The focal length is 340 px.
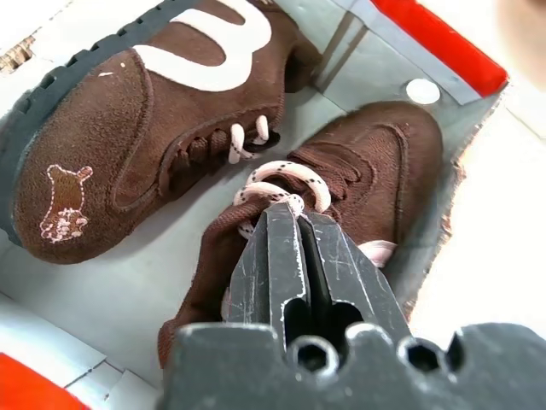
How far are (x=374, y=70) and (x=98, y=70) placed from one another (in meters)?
0.12

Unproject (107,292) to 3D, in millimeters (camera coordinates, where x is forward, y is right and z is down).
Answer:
(149, -71, 39)

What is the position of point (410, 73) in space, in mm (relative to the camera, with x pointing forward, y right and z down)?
(153, 65, -60)

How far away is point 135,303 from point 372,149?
0.399ft

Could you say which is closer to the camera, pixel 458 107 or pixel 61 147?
pixel 61 147

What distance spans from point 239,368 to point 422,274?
0.09 meters

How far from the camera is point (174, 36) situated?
128 millimetres

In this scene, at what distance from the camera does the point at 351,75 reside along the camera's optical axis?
0.17 metres

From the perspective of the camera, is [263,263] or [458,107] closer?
[263,263]

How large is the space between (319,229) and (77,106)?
0.09 m

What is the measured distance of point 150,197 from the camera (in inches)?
5.04

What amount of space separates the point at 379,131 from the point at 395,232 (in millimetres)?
42

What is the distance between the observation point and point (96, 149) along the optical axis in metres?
0.11

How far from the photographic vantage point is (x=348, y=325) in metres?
0.06

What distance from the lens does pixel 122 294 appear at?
0.15m

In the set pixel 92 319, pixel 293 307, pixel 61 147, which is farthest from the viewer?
pixel 92 319

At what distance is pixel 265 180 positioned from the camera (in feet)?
0.38

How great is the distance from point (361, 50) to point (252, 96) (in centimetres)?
6.2

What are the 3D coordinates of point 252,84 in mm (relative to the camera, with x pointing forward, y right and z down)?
(138, -6, -50)

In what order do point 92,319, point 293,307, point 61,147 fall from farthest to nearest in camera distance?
point 92,319 → point 61,147 → point 293,307

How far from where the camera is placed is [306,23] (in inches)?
6.48

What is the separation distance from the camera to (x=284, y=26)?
0.15m

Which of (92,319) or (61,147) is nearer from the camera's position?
(61,147)
